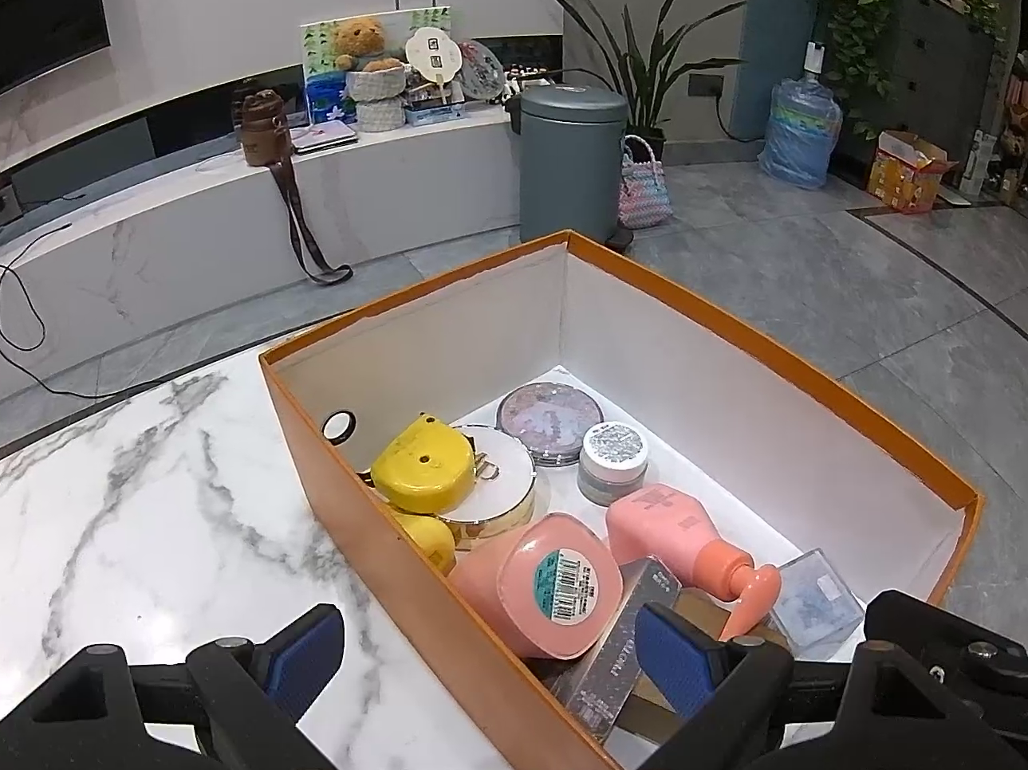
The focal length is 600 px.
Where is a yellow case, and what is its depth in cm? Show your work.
Position in the image: (426, 473)
Edges: (396, 437), (460, 502)
Apparent size = √((460 − 396)² + (502 − 437)²) = 91 px
Real size ≈ 5.2 cm
Depth = focal length × real size / apparent size = 600 × 5.2 / 91 = 34.3 cm
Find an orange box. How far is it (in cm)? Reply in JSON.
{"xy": [908, 167], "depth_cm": 168.3}
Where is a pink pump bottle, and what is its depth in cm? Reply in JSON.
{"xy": [660, 520], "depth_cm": 29.2}
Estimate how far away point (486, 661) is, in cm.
19.1
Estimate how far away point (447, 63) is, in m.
1.260
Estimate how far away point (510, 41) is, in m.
1.360
